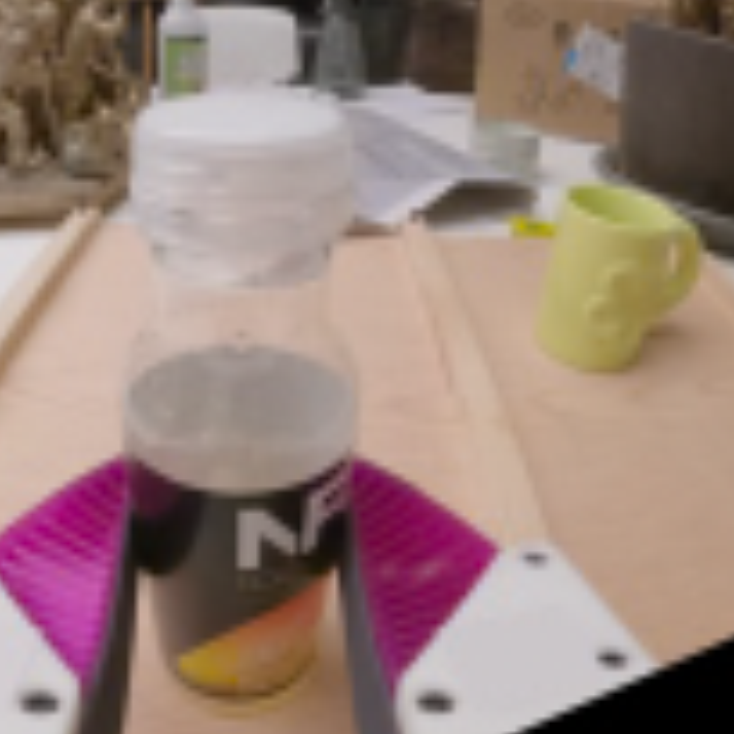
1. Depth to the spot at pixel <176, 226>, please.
88 millimetres
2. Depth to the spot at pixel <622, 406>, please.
357 millimetres
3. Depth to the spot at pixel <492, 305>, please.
442 millimetres
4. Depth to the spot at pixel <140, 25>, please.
2110 millimetres
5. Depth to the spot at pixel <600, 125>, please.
847 millimetres
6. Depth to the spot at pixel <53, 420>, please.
296 millimetres
